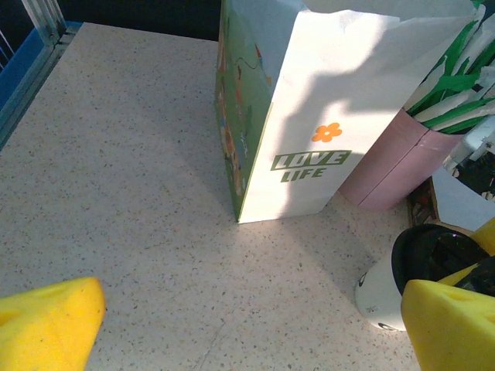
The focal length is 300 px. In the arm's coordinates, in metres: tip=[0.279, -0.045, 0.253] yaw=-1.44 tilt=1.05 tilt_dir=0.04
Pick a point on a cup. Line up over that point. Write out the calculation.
Cup: at (378, 297)
Spot straight below the gripper: (216, 351)
Gap right in the image: about 0.147 m
Gap up in the image: about 0.043 m
Image right, in the arm's axes = (cos(yaw), sin(yaw)) = (cos(-1.44), sin(-1.44)) = (0.130, -0.991)
Image up, in the arm's axes = (-sin(yaw), cos(yaw)) = (0.991, 0.130)
Move = gap right * image right + gap up * image up = 0.147 * (0.130, -0.991) + 0.043 * (0.991, 0.130) = (0.062, -0.140) m
Target = tip + move = (0.279, -0.045) + (0.062, -0.140) = (0.341, -0.185) m
Length of the move = sqrt(0.062^2 + (-0.140)^2) = 0.153 m
Lined up before moving (within 0.02 m)? 0.153 >= 0.02, so no
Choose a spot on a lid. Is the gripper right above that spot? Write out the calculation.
Lid: at (430, 255)
Spot straight below the gripper: (216, 351)
Gap right in the image: about 0.157 m
Gap up in the image: about 0.060 m
Image right, in the arm's axes = (cos(yaw), sin(yaw)) = (cos(-1.44), sin(-1.44)) = (0.130, -0.991)
Image up, in the arm's axes = (-sin(yaw), cos(yaw)) = (0.991, 0.130)
Move = gap right * image right + gap up * image up = 0.157 * (0.130, -0.991) + 0.060 * (0.991, 0.130) = (0.080, -0.148) m
Target = tip + move = (0.279, -0.045) + (0.080, -0.148) = (0.359, -0.193) m
Length of the move = sqrt(0.080^2 + (-0.148)^2) = 0.168 m
Lined up (within 0.02 m)? 0.168 >= 0.02, so no
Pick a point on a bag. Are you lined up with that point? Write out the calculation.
Bag: at (310, 116)
Spot straight below the gripper: (216, 351)
Gap right in the image: about 0.052 m
Gap up in the image: about 0.141 m
Image right, in the arm's axes = (cos(yaw), sin(yaw)) = (cos(-1.44), sin(-1.44)) = (0.130, -0.991)
Image up, in the arm's axes = (-sin(yaw), cos(yaw)) = (0.991, 0.130)
Move = gap right * image right + gap up * image up = 0.052 * (0.130, -0.991) + 0.141 * (0.991, 0.130) = (0.146, -0.033) m
Target = tip + move = (0.279, -0.045) + (0.146, -0.033) = (0.425, -0.078) m
Length of the move = sqrt(0.146^2 + (-0.033)^2) = 0.150 m
Lined up (within 0.02 m)? 0.150 >= 0.02, so no
